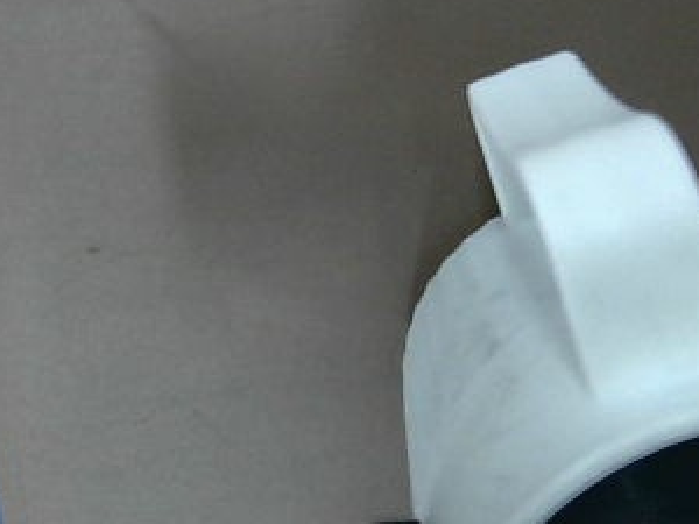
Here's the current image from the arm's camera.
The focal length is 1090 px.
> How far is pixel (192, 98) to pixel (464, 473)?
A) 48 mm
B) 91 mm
B) 91 mm
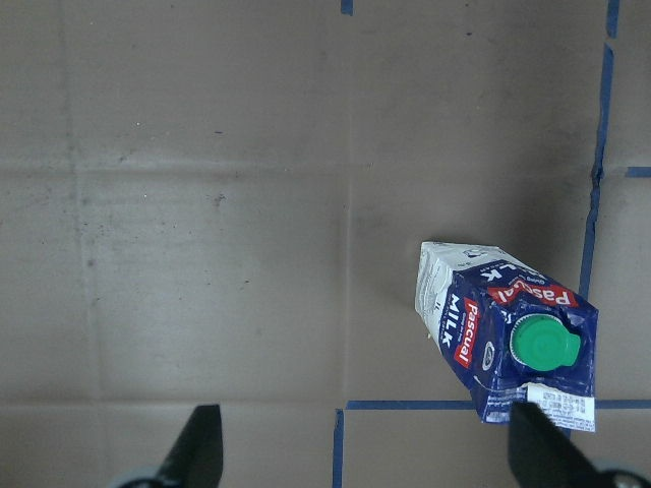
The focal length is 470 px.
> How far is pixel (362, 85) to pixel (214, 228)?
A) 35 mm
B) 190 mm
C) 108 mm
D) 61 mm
B) 190 mm
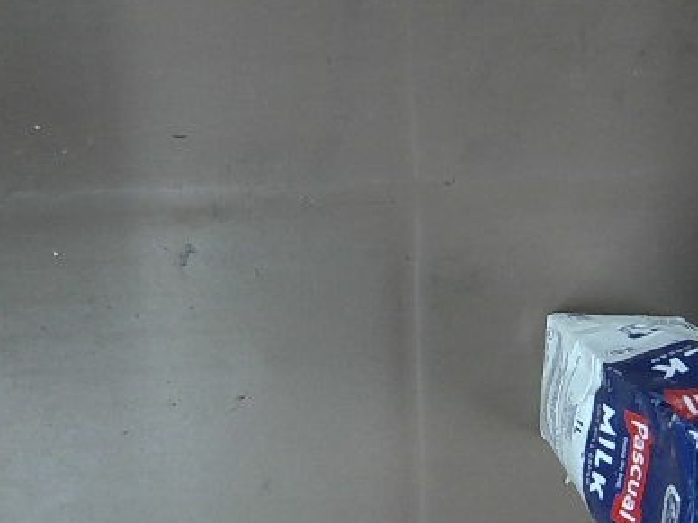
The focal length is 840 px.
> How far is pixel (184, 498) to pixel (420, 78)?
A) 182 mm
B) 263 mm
B) 263 mm
